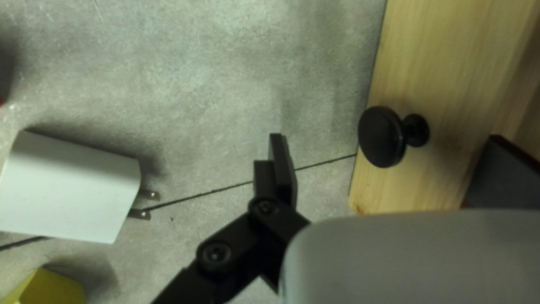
Check whether the width of the black knob is under 2 centimeters. -> no
Guess how far the white pronged block is from the lens. -> 13.8 centimeters
